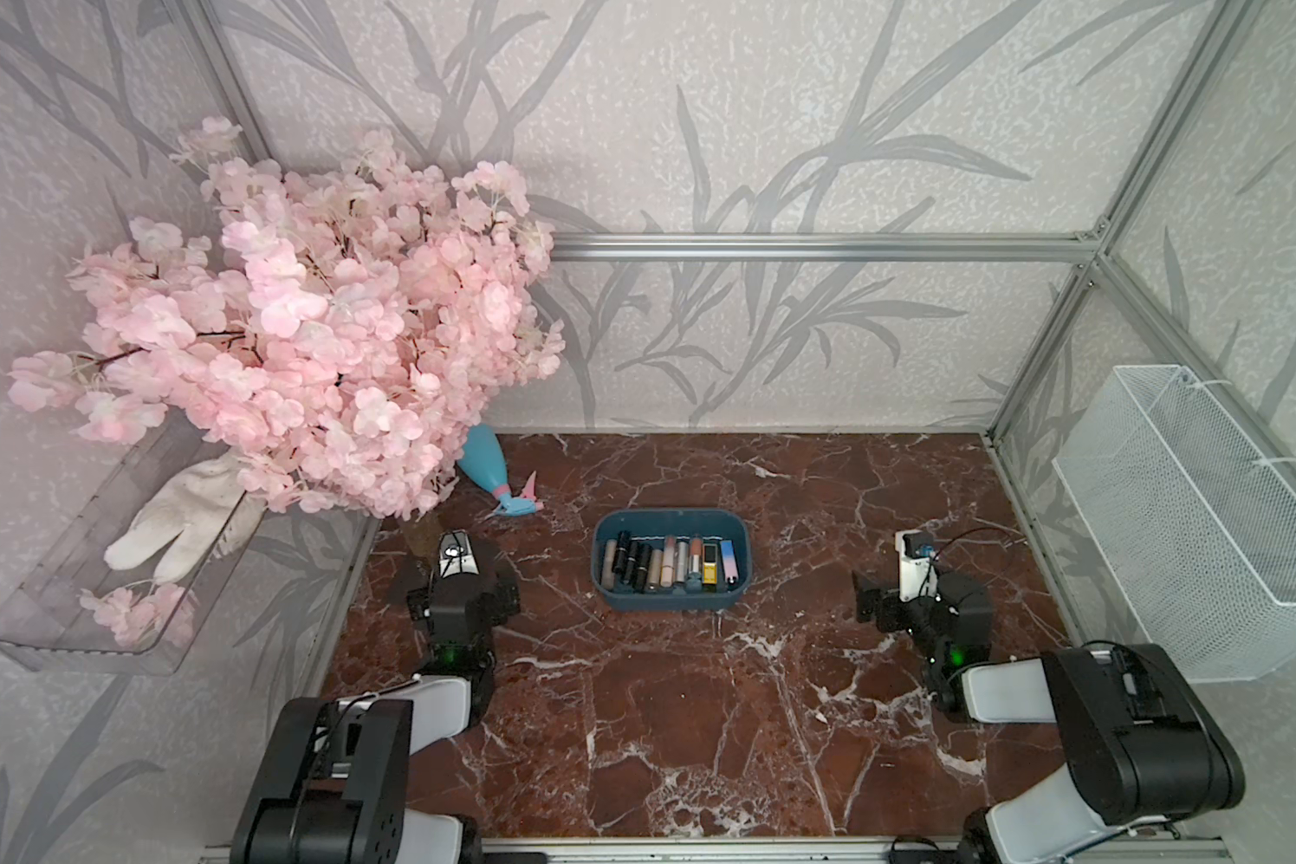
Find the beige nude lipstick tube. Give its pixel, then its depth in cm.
(607, 580), 100.6 cm
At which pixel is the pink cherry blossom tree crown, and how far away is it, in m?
(367, 374), 0.648 m
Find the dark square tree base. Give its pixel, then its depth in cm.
(417, 587), 85.4 cm
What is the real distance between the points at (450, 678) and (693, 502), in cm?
58.2
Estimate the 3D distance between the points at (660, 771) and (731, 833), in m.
0.115
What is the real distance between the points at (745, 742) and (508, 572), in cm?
39.6
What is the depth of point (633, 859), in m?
0.782
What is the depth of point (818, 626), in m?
0.974
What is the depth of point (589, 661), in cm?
93.9
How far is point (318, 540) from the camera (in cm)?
103.7
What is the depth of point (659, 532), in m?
1.055
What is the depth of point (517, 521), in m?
1.099
